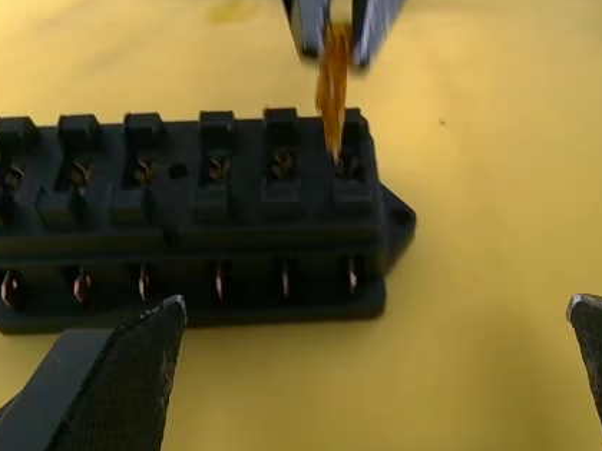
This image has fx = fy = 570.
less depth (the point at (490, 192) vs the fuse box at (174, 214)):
fuse box at (174, 214)
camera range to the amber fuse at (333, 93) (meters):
0.099
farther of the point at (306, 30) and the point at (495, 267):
point at (495, 267)
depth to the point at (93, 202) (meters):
0.128
